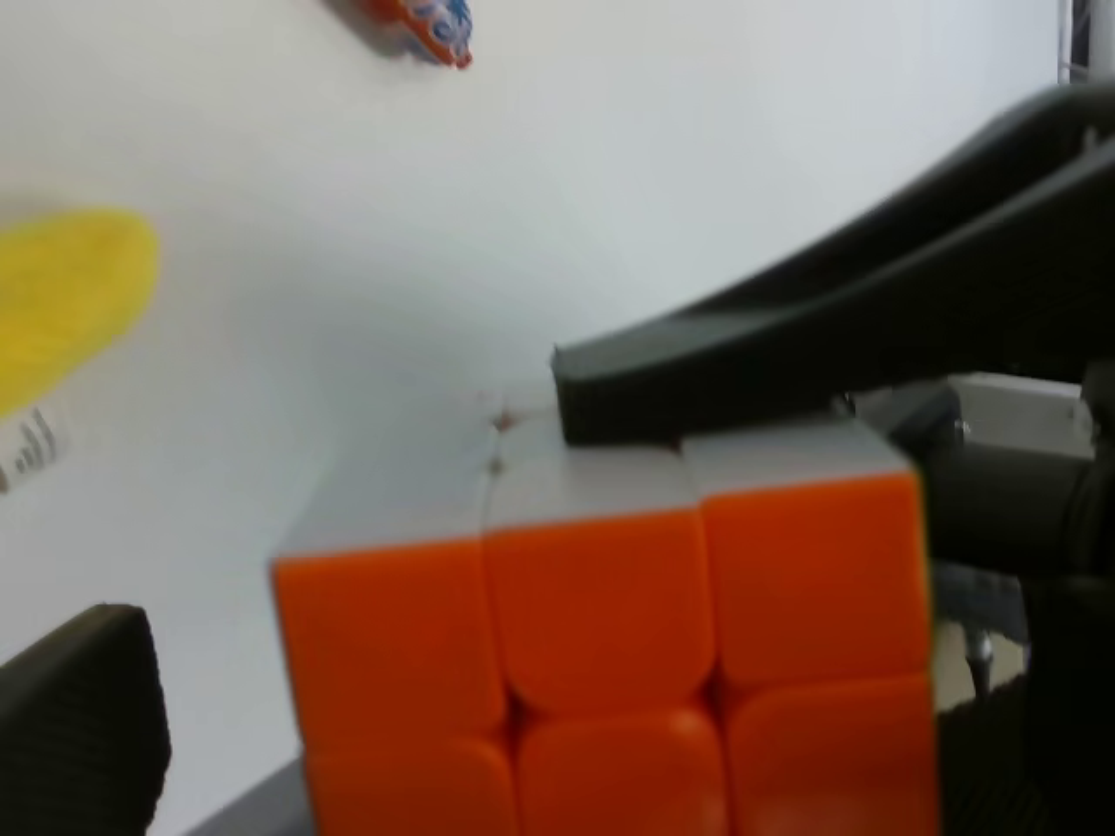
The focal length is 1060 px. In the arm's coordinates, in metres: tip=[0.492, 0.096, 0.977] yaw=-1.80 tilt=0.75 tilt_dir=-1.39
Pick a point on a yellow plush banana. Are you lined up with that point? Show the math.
Yellow plush banana: pixel (79, 270)
Where the gripper would land if it went straight down: (595, 667)
Error right in the image ≈ 0.008 m (measured in the arm's xy plane; from this camera angle, the point appears left of the landing spot)
Error up in the image ≈ 0.048 m
Image right, in the arm's axes = (cos(yaw), sin(yaw)) = (cos(-1.80), sin(-1.80)) = (-0.227, -0.974)
Image up, in the arm's axes = (-sin(yaw), cos(yaw)) = (0.974, -0.227)
Move = error right * image right + error up * image up = 0.008 * (-0.227, -0.974) + 0.048 * (0.974, -0.227) = (0.045, -0.019) m
Goal = tip + move = (0.492, 0.096) + (0.045, -0.019) = (0.537, 0.077) m
Distance to move = sqrt(0.045^2 + (-0.019)^2) = 0.049 m
Lined up (within 0.02 m)? 0.049 >= 0.02, so no
